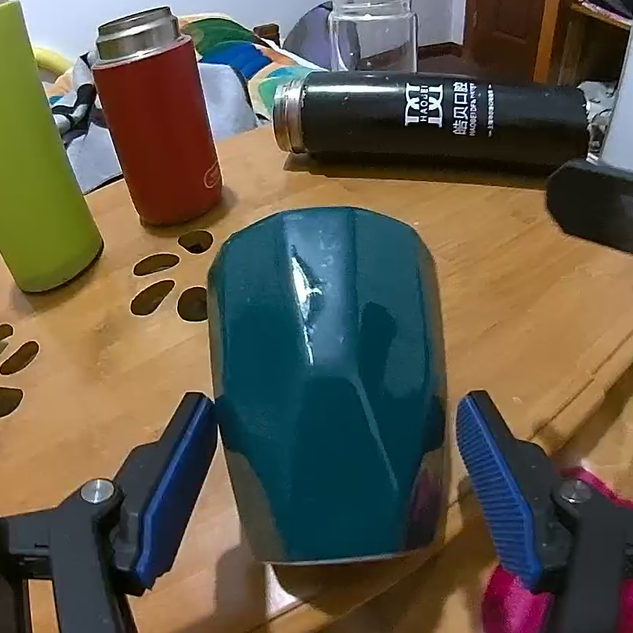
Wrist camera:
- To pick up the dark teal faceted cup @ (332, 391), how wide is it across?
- 0.058 m
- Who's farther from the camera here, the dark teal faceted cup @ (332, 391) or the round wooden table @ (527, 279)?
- the round wooden table
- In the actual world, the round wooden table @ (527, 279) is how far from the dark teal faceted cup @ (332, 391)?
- 0.156 m
